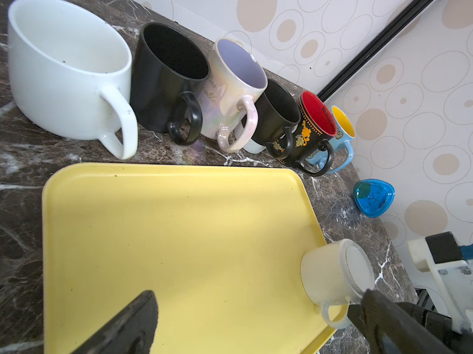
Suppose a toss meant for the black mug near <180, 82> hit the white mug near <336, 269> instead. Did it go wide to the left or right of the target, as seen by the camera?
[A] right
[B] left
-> [A]
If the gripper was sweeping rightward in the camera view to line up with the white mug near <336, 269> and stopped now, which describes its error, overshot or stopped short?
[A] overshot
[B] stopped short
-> [B]
